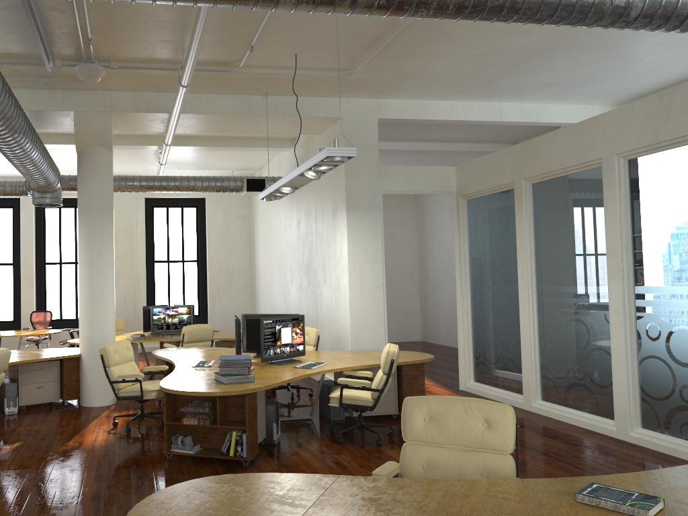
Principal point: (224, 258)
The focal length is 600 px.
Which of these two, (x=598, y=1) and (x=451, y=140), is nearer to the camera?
(x=598, y=1)

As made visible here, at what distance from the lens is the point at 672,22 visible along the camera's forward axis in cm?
401

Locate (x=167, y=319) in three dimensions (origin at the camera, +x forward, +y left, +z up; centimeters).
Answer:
(1128, 109, -116)

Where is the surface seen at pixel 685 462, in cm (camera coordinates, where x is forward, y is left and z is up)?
(535, -414, -184)

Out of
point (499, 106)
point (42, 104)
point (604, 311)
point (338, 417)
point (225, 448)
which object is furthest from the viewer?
point (499, 106)

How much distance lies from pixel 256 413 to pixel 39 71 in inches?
198

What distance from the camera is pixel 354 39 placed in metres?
6.77

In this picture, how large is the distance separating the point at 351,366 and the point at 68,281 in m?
16.3

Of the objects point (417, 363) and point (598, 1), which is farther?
point (417, 363)

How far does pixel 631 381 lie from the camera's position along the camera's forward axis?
6.03 metres

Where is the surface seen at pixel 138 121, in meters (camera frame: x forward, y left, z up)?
(8.86, 1.29, 2.03)

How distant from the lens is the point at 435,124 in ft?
34.8

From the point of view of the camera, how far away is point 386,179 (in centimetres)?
897

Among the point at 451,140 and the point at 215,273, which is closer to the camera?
the point at 451,140

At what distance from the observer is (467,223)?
8979 mm

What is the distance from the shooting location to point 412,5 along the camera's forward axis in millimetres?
3681

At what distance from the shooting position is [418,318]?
16.3 metres

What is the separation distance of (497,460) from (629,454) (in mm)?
3460

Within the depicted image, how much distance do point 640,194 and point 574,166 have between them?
3.01 ft

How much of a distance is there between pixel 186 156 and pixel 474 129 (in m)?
5.74

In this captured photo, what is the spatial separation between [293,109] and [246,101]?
70 cm

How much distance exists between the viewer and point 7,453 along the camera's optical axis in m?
6.15

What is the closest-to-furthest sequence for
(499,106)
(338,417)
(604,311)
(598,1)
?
(598,1)
(604,311)
(338,417)
(499,106)
